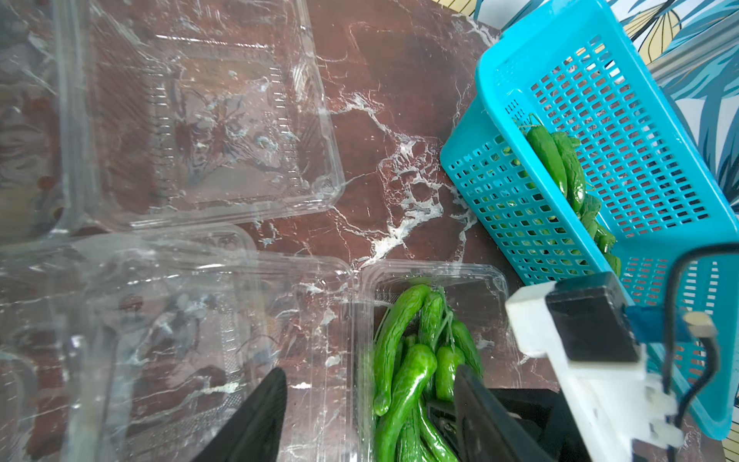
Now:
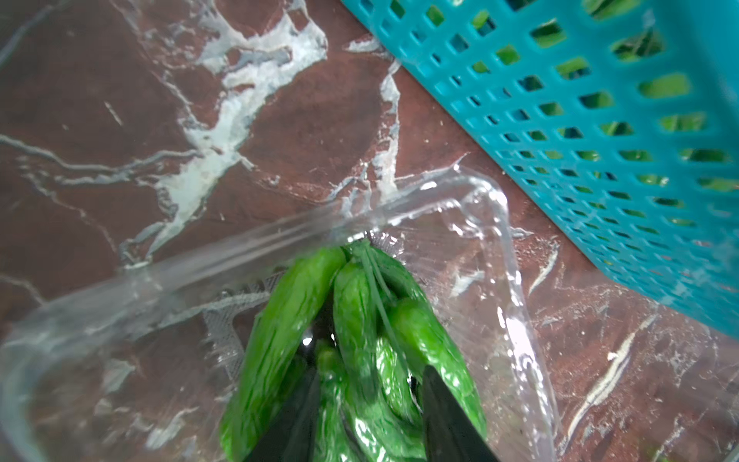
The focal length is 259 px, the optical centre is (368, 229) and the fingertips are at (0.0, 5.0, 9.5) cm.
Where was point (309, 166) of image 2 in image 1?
[426, 256]
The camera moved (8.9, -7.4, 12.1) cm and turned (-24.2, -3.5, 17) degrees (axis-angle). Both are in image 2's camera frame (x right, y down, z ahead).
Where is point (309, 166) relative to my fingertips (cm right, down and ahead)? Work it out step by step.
Match in image 1: (426, 256)
Lens distortion: small
With the camera's turn undone = (426, 256) rotated by (24.2, 3.5, -17) degrees = (436, 122)
Disparity in x = 436 - 309 = 127 px
Pixels from centre = 436 - 368 = 68 px
Depth = (focal length * move right - pixels from centre * move ahead) / disparity = (259 * 8.9 - 68 * 12.1) / 127 = (2305.1 - 822.8) / 127 = 1482.3 / 127 = 11.7 cm
Right of the camera: about -2.7 cm
Down from the camera: about -2.7 cm
Offset = (right, down, depth) - fingertips = (-2.7, -2.7, 11.7) - (0.0, 5.0, 9.5) = (-2.7, -7.7, 2.2) cm
Between the fingers? no
